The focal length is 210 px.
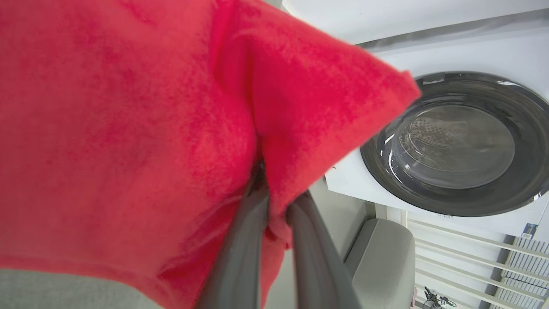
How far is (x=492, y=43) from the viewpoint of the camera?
37.9 centimetres

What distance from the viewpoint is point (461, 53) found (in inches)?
16.39

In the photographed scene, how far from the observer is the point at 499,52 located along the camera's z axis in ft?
1.250

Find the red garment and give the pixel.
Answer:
(128, 128)

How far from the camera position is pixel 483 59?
0.397m

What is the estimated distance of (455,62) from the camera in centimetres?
42.8

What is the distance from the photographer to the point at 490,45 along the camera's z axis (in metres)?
0.381
